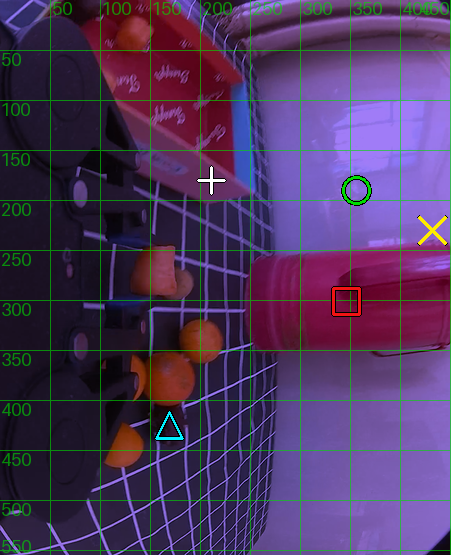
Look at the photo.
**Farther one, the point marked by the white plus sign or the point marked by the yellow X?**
The point marked by the yellow X

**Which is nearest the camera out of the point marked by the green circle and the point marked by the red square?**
The point marked by the red square

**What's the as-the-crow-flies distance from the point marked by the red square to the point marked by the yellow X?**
249 millimetres

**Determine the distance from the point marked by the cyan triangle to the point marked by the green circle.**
451 millimetres

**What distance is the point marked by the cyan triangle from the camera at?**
164 millimetres

